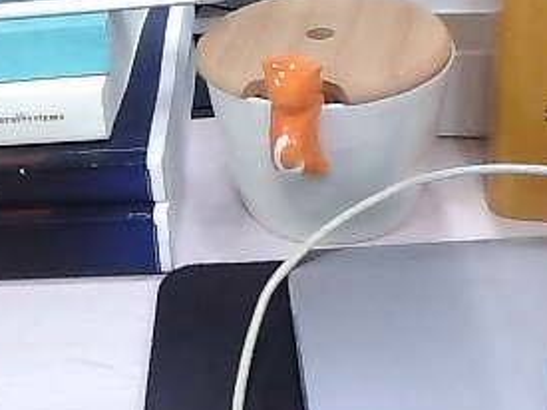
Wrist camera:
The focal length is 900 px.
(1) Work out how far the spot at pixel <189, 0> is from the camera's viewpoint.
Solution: 15.2in
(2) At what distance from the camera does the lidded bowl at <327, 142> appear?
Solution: 14.0in
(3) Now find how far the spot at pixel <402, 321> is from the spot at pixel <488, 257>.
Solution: 1.8in
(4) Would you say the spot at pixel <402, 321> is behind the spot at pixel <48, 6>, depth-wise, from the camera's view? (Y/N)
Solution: N
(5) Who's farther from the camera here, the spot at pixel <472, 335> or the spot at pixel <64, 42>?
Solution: the spot at pixel <64, 42>
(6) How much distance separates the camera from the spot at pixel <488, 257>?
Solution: 13.6in
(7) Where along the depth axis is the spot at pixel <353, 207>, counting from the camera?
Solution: 14.6in
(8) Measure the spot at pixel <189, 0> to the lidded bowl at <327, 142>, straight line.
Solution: 3.6in
